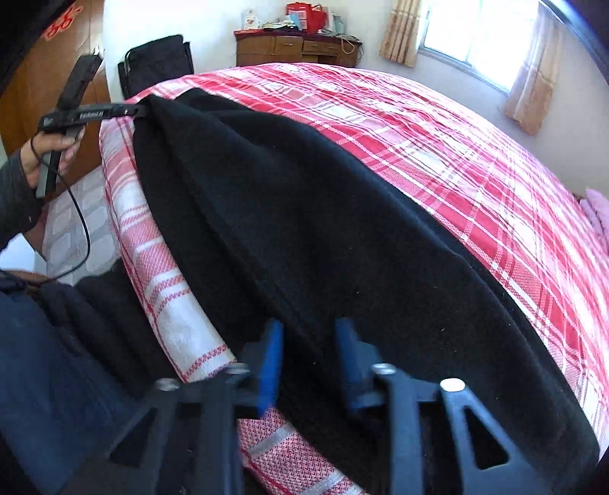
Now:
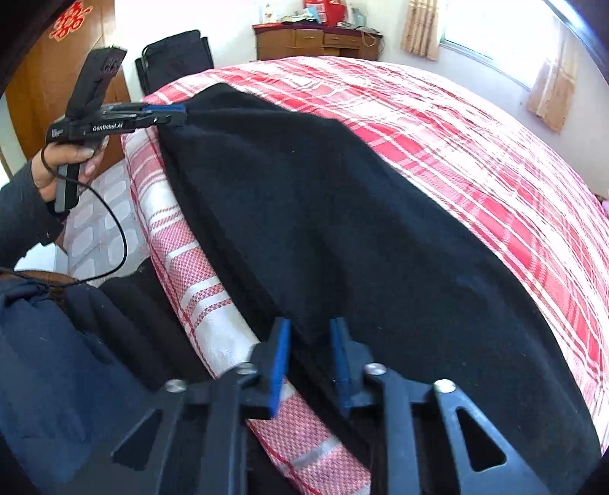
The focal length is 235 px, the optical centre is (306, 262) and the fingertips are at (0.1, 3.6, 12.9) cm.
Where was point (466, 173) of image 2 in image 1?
[429, 170]
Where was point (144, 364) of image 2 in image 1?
[111, 355]
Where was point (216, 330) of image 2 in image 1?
[174, 318]
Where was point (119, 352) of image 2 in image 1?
[90, 346]
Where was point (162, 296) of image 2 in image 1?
[130, 290]
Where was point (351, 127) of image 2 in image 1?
[317, 129]
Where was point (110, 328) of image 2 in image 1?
[82, 323]
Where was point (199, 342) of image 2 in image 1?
[160, 330]
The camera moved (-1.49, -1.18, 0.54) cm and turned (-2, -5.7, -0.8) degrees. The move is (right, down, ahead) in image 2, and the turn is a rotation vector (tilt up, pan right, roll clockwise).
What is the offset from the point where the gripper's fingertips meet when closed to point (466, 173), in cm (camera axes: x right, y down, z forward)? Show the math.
Match in image 1: (429, 170)
Lens distortion: too large to triangulate
Estimated depth ≈ 21.4 cm
Right of the camera ≈ 18.7 cm
Down from the camera ≈ -10.3 cm
Offset = (right, down, depth) − fingertips = (18.7, -10.3, 21.4) − (0.1, 3.6, 12.9) = (18.6, -13.9, 8.5) cm
If I closed now, would that point be between the fingertips? no
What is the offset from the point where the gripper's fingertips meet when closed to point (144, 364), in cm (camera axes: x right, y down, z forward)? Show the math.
Match in image 1: (111, 355)
Lens distortion: too large to triangulate
Estimated depth ≈ 13.1 cm
Right of the camera ≈ -12.1 cm
Down from the camera ≈ 7.6 cm
Offset = (right, down, depth) − fingertips = (-12.1, 7.6, 13.1) − (0.1, 3.6, 12.9) = (-12.2, 4.0, 0.2) cm
If I closed now, would that point be between the fingertips? no
